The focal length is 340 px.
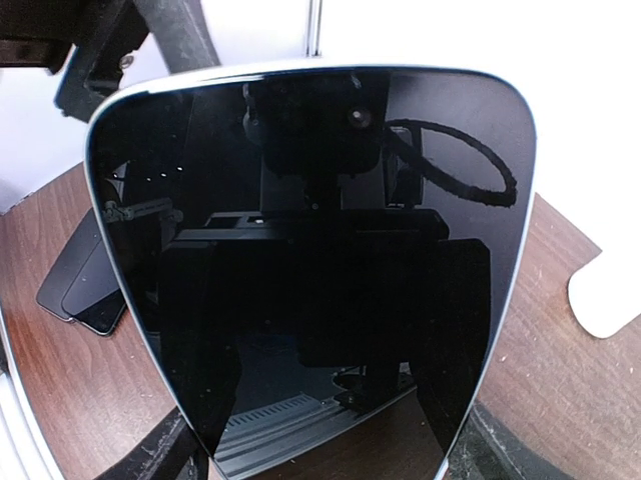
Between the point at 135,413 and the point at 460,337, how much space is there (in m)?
0.304

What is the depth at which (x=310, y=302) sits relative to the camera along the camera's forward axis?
0.060 meters

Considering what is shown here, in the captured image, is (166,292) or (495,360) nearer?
(166,292)

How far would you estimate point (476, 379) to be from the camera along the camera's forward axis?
67 millimetres

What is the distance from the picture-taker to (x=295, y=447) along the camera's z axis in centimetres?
7.2

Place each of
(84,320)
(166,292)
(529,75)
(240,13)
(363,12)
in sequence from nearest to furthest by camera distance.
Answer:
(166,292) < (84,320) < (529,75) < (240,13) < (363,12)

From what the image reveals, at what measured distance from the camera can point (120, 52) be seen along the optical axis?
8.2 cm

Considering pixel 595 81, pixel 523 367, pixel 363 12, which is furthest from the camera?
pixel 363 12

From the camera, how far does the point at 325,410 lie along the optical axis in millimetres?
69

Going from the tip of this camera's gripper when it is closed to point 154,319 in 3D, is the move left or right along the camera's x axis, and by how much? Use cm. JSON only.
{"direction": "left", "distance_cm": 3.4}

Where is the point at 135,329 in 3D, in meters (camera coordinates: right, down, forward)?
(-0.188, 0.091, 0.293)

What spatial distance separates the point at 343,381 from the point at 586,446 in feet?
1.293

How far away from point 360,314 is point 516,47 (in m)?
0.531

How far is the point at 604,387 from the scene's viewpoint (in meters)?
0.289

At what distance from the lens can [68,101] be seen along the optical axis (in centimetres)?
7.9

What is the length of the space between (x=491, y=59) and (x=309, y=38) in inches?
15.88

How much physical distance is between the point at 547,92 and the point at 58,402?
724mm

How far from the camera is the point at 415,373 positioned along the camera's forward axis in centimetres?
6.7

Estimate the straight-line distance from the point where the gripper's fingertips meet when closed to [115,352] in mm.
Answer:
283

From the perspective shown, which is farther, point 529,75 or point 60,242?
point 529,75

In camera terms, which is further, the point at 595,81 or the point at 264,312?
the point at 595,81

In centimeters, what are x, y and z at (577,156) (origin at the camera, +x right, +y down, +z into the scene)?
(38.8, -12.5, 41.3)

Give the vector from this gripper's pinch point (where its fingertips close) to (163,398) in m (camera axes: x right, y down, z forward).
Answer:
(-0.147, 0.091, 0.167)

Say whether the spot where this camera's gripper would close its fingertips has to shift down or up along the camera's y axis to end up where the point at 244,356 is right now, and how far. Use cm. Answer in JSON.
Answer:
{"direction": "up", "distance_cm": 3.1}

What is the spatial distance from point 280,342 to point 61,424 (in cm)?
33.2

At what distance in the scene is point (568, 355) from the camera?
1.030 feet

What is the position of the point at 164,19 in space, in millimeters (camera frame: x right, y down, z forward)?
(-39, -53, 64)
